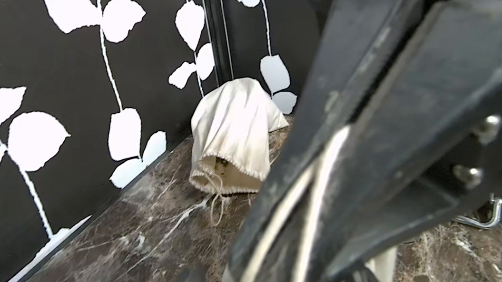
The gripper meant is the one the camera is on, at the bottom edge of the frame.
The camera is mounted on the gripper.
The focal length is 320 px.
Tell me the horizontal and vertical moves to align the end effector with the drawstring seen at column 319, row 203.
Right by 9 mm; up by 39 mm
